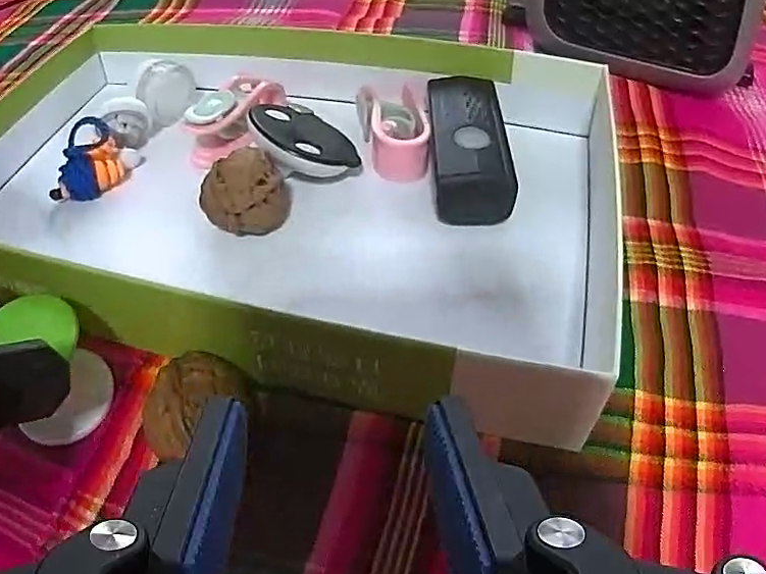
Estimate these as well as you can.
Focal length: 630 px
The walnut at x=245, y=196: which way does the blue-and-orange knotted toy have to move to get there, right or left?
Right.
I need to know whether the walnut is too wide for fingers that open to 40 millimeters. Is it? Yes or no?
No.
